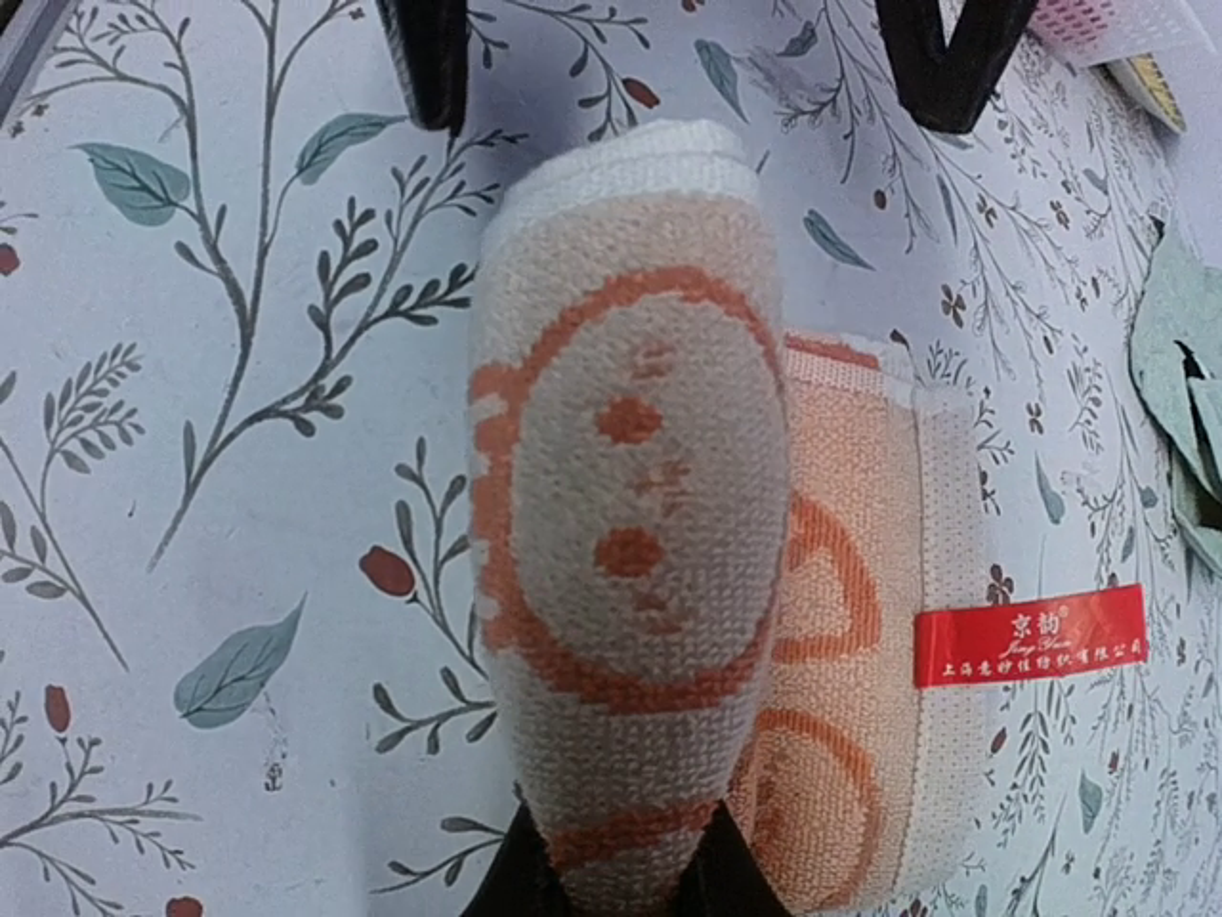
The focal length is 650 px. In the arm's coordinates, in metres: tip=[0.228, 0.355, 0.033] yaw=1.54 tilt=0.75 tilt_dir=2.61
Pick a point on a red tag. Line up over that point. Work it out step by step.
Red tag: pixel (1089, 631)
Where the gripper would land: (622, 787)
Gap right in the image ~ 0.082 m
Gap up in the image ~ 0.017 m
Image right, in the arm's axes = (cos(yaw), sin(yaw)) = (cos(1.54), sin(1.54)) = (0.031, 1.000)
Image up, in the arm's axes = (-sin(yaw), cos(yaw)) = (-1.000, 0.031)
Move = gap right * image right + gap up * image up = 0.082 * (0.031, 1.000) + 0.017 * (-1.000, 0.031) = (-0.014, 0.083) m
Goal = tip + move = (0.228, 0.355) + (-0.014, 0.083) = (0.214, 0.438) m
Length of the move = sqrt((-0.014)**2 + 0.083**2) = 0.084 m
Lined up to begin with (within 0.02 m)? 0.084 >= 0.02, so no
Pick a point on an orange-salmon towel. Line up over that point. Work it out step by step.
Orange-salmon towel: pixel (631, 463)
Where the gripper would land: (622, 787)
Gap right in the image ~ -0.011 m
Gap up in the image ~ 0.046 m
Image right, in the arm's axes = (cos(yaw), sin(yaw)) = (cos(1.54), sin(1.54)) = (0.031, 1.000)
Image up, in the arm's axes = (-sin(yaw), cos(yaw)) = (-1.000, 0.031)
Move = gap right * image right + gap up * image up = -0.011 * (0.031, 1.000) + 0.046 * (-1.000, 0.031) = (-0.046, -0.010) m
Goal = tip + move = (0.228, 0.355) + (-0.046, -0.010) = (0.182, 0.345) m
Length of the move = sqrt((-0.046)**2 + (-0.010)**2) = 0.047 m
Lined up to begin with (within 0.02 m)? 0.047 >= 0.02, so no
